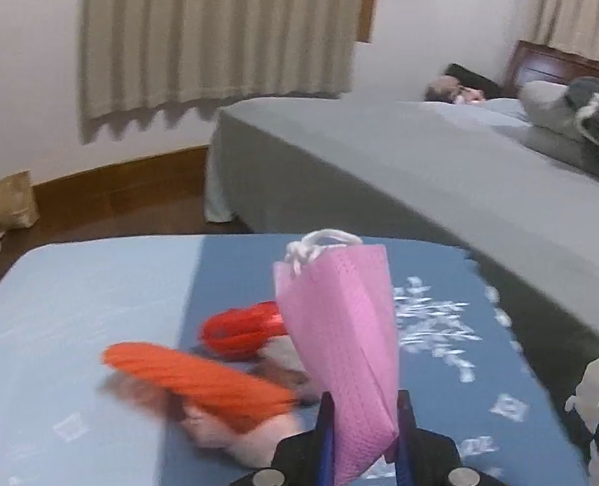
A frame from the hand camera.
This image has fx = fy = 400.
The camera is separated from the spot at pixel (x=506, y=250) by 63 cm.
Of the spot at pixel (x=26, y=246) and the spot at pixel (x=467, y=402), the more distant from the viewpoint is the spot at pixel (x=26, y=246).
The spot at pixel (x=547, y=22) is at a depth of 200 cm.
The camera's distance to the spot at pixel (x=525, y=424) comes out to 25 cm.
